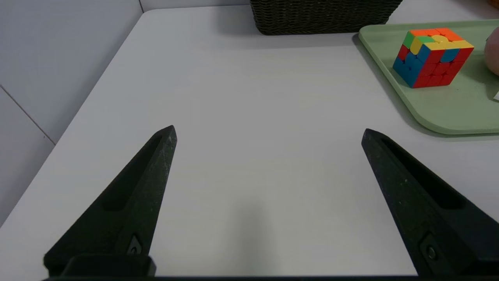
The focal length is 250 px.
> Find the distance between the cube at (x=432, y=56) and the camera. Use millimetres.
Roughly 302 millimetres.
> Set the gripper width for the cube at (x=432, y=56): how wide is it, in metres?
About 0.080 metres.
